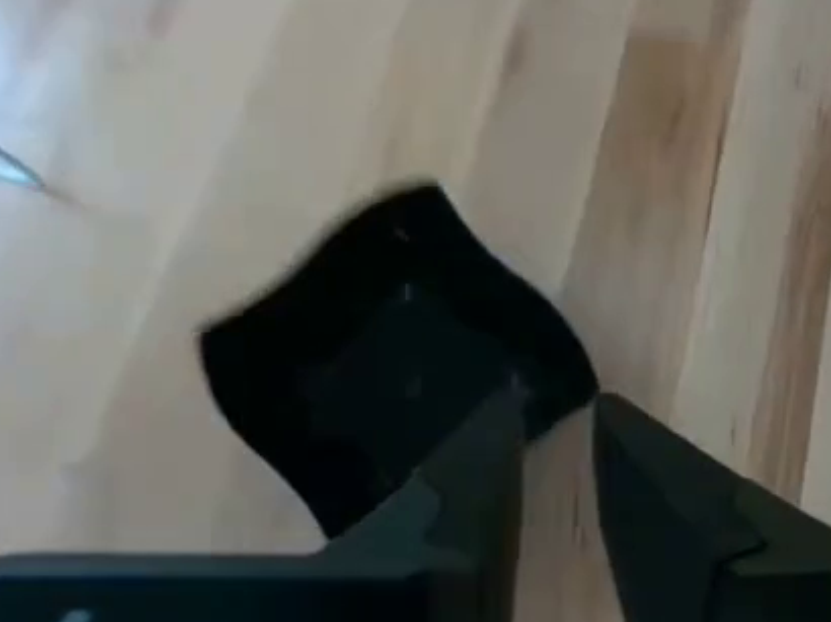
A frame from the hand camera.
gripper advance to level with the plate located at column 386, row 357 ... 0.097 metres
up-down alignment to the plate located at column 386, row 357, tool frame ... 0.029 metres down
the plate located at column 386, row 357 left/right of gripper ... Left
